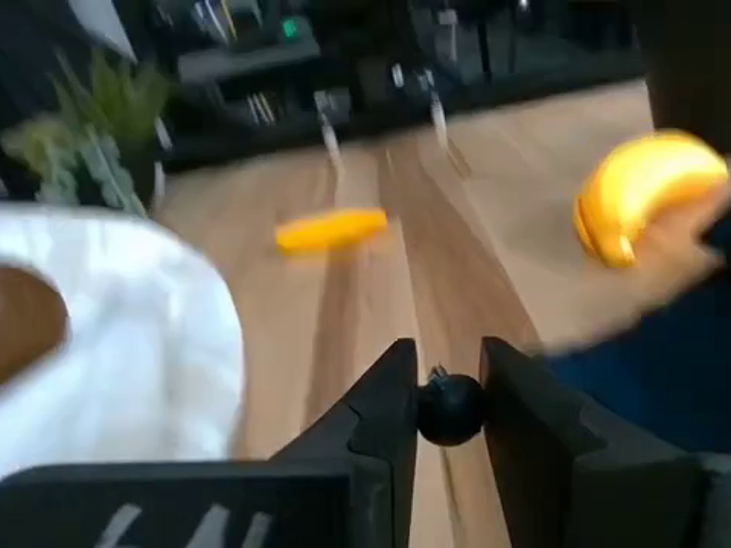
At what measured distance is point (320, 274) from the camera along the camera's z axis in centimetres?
26.1

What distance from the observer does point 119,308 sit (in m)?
0.206

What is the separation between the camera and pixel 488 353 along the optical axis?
0.093m

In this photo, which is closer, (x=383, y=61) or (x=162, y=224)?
(x=162, y=224)

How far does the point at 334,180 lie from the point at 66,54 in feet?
0.934

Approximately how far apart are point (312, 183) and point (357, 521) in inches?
14.89

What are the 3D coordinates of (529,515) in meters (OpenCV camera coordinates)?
(0.024, 0.036, 0.071)

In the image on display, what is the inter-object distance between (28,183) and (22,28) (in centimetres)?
13.6

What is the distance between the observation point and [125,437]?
133 mm

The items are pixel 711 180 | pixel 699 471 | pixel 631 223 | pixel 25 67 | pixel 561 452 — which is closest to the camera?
pixel 699 471

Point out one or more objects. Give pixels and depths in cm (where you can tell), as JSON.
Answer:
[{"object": "thin stem", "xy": [434, 373]}, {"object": "small dark cherry", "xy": [446, 410], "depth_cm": 9.2}]

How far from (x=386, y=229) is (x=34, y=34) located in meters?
0.401

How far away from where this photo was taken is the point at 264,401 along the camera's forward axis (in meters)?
0.182

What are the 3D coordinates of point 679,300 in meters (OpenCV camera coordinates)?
(0.117, 0.010, 0.173)

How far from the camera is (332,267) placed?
0.869ft

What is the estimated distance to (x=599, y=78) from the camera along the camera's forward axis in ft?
1.537

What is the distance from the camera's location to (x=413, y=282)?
0.762 ft

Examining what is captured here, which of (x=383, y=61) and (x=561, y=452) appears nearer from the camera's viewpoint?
(x=561, y=452)
